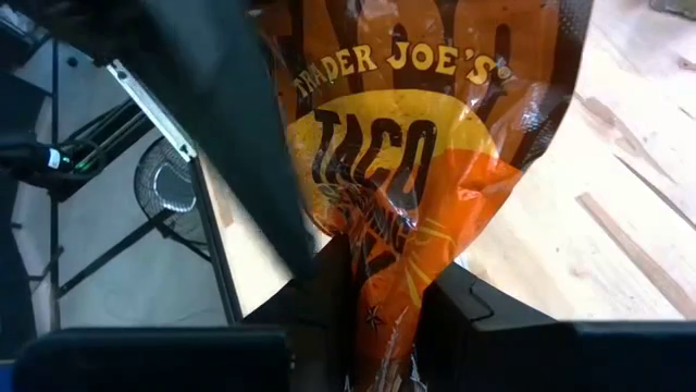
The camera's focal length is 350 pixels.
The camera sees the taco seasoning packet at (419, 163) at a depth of 7 cm.
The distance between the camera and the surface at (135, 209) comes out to 183 cm.
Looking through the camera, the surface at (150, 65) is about 8 cm away.
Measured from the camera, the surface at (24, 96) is 257 cm away.
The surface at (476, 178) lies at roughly 7 cm from the camera.
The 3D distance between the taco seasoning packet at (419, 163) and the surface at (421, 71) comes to 2 cm.
